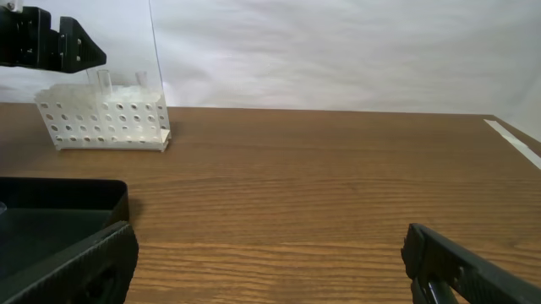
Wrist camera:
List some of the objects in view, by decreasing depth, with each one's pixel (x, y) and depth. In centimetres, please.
- white test tube rack: [102, 115], 43.1 cm
- black plastic bin: [41, 218], 32.1 cm

